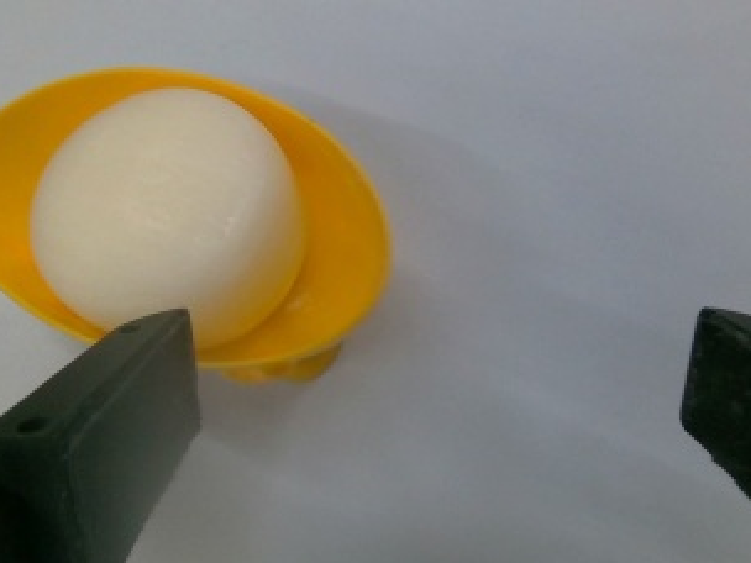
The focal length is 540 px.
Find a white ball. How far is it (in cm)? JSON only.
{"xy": [166, 216], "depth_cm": 12.3}
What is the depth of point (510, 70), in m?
0.197
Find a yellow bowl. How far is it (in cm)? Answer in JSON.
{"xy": [287, 351], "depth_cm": 13.2}
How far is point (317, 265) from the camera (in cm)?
14.9
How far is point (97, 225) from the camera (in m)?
0.124
